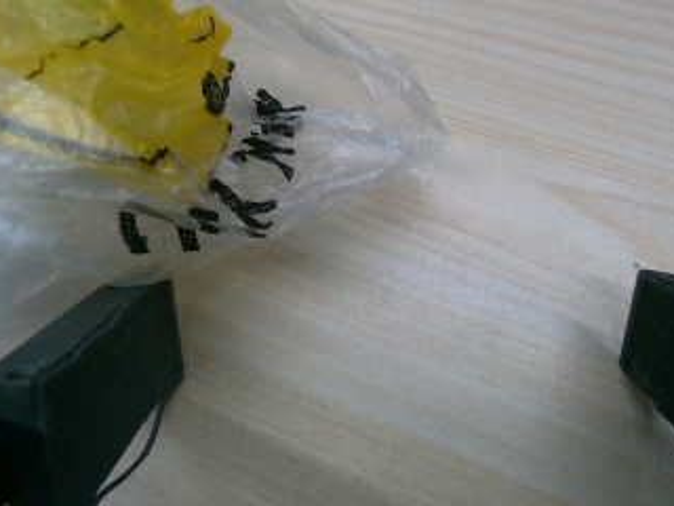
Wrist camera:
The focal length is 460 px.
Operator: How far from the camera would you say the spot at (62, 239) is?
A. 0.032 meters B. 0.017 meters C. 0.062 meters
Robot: C
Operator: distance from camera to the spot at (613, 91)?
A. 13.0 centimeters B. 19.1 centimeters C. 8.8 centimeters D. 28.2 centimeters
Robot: A
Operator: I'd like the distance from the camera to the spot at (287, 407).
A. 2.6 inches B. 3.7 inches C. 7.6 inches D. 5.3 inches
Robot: B
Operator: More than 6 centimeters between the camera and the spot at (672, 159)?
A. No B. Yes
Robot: B
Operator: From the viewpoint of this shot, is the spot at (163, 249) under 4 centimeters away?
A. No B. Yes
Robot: A
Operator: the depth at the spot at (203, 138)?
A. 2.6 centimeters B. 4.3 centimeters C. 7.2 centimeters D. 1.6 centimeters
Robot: C
